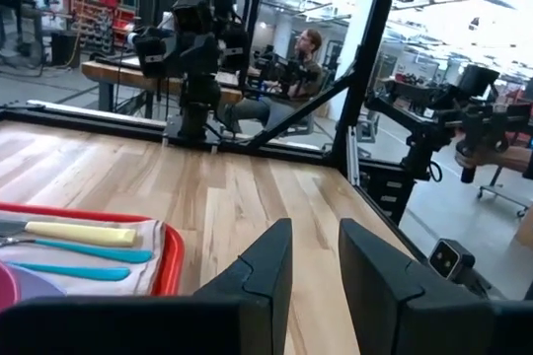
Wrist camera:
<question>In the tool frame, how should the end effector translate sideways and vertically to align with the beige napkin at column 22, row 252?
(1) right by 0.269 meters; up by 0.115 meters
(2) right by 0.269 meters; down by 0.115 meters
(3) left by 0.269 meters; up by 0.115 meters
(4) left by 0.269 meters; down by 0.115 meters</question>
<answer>4</answer>
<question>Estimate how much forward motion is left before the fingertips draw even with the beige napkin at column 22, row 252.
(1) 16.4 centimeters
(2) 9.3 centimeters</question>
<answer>1</answer>
